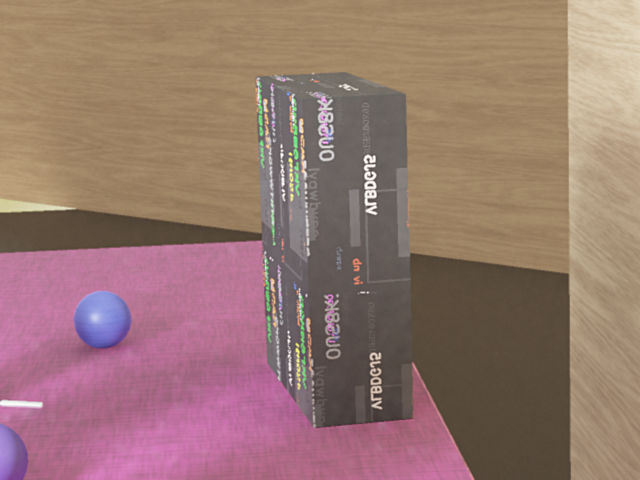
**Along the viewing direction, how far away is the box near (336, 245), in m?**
Around 0.96 m

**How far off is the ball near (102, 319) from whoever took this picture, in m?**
Around 1.16 m

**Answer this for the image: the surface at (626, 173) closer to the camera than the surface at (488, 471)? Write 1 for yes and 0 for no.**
1

